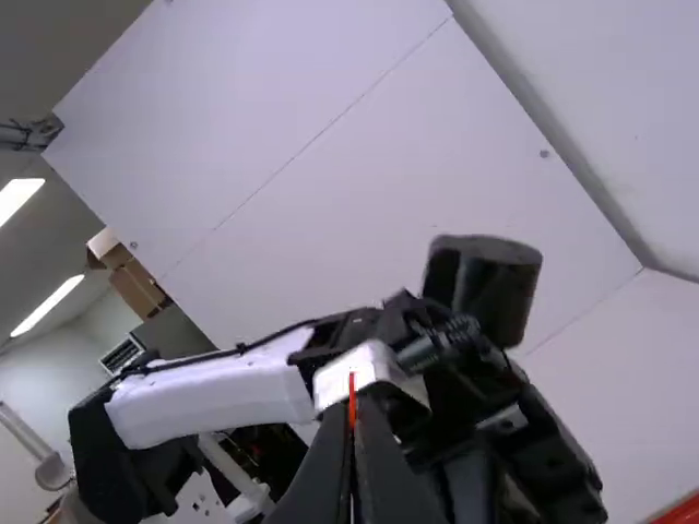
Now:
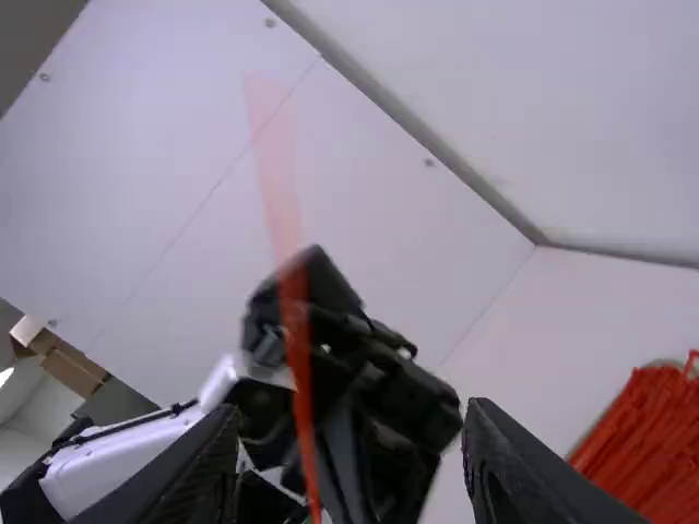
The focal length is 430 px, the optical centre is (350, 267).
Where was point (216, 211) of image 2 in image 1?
[310, 164]
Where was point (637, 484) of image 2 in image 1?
out of view
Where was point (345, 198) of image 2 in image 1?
[445, 175]
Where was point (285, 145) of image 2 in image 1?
[394, 108]
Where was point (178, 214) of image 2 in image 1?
[271, 160]
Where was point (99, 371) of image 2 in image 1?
[158, 295]
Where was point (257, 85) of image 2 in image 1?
[377, 38]
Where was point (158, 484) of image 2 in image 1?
on the gripper
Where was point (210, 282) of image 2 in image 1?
[289, 235]
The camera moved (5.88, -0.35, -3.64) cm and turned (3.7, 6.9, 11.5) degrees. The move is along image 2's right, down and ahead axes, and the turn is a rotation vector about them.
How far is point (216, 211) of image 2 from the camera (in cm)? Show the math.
Match in image 1: (310, 164)
Lens distortion: small
With the camera's turn undone = (310, 164) rotated by (-3.7, -6.9, -11.5) degrees = (241, 206)
Shift in x = 241 - 216 = 25 px
Pixels from centre = 241 - 350 = -109 px
Depth = (focal length * move right - pixels from centre * move ahead) / shift = (430 * 5.88 - (-109) * (-3.64)) / 25 = (2528.4 - 396.76) / 25 = 2131.64 / 25 = 85.3 cm
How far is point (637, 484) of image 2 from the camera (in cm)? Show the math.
Match in image 1: out of view, so can't triangulate
Depth by eye ≈ 43.0 cm
